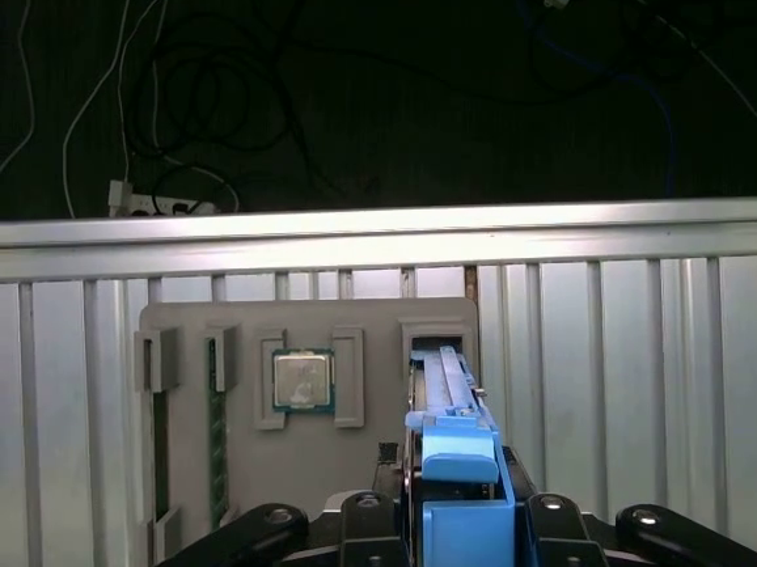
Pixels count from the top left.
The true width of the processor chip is 1.3 in.
